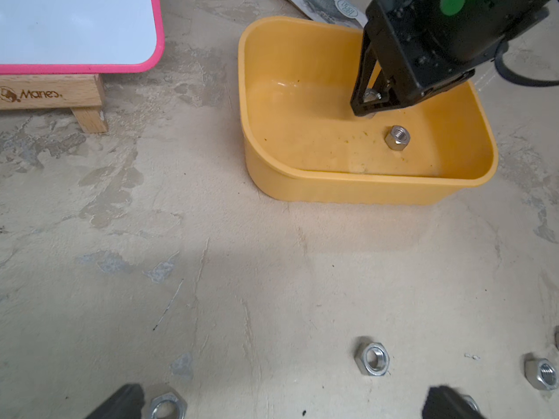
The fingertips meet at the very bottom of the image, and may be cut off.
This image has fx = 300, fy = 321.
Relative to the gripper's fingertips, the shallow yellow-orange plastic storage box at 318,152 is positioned 3 cm to the right, 2 cm up and 24 cm forward.
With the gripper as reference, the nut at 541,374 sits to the right.
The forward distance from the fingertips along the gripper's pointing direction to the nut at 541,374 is 13 cm.
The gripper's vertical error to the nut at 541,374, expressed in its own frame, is 15 cm down.
